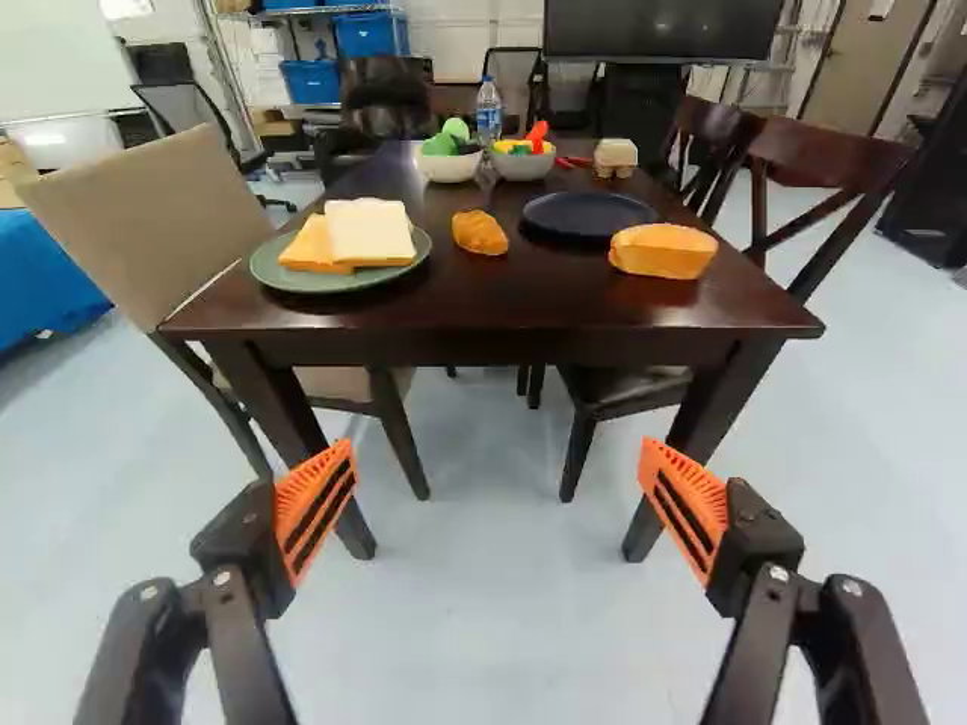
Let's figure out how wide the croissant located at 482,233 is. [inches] About 3.4 in.
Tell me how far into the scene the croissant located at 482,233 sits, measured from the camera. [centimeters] About 55.5 cm.
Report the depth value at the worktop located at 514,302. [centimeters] About 45.9 cm.
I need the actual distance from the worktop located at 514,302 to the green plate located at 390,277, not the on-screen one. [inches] About 6.6 in.
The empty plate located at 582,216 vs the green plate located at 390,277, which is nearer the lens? The green plate.
